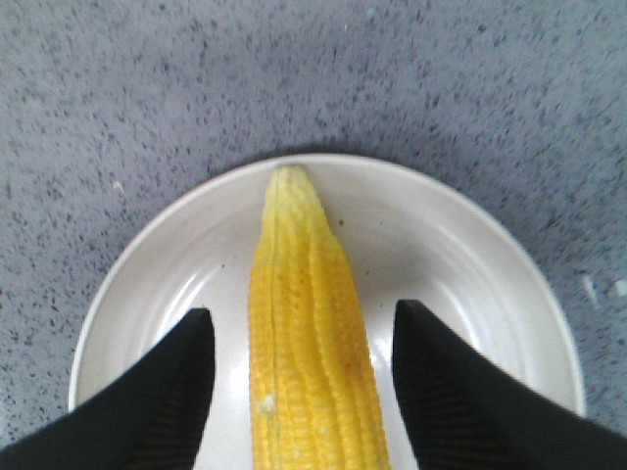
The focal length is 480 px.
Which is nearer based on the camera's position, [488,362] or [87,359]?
[488,362]

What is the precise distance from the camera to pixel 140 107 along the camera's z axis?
22.7cm

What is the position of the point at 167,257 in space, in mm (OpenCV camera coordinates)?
(-58, 17, 206)

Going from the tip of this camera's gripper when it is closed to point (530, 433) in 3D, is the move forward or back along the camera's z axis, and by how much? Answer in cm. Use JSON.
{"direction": "back", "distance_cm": 5.4}

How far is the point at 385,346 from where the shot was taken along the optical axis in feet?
0.71

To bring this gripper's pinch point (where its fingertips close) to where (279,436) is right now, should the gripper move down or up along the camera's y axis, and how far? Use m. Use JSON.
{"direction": "down", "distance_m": 0.038}

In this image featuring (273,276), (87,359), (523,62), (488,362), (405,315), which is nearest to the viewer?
(488,362)

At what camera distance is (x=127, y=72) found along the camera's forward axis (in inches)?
8.97

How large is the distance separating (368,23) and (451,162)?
0.243 feet

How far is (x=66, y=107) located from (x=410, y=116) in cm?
16.0

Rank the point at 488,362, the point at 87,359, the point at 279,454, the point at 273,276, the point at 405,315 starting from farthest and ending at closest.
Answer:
the point at 87,359 > the point at 273,276 > the point at 279,454 > the point at 405,315 > the point at 488,362

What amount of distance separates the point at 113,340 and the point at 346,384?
0.341 ft

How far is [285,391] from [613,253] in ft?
0.53

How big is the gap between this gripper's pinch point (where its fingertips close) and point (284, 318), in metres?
0.04

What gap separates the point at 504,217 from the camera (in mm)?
221

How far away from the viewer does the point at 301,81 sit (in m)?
0.22

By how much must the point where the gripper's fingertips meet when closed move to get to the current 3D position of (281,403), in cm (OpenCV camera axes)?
(-0.7, 3.0, 3.6)

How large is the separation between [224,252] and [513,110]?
0.474ft

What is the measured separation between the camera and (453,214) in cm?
19.8

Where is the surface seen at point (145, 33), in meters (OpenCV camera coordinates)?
(-0.073, -0.085, 0.228)

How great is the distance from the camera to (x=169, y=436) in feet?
0.27

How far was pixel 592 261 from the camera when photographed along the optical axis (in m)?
0.22

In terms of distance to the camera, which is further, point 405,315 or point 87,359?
point 87,359

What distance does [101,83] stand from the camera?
22.8 cm

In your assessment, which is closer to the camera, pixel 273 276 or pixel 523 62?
pixel 273 276

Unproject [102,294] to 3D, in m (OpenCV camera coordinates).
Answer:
(-0.081, 0.032, 0.198)

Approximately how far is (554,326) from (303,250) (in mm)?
105
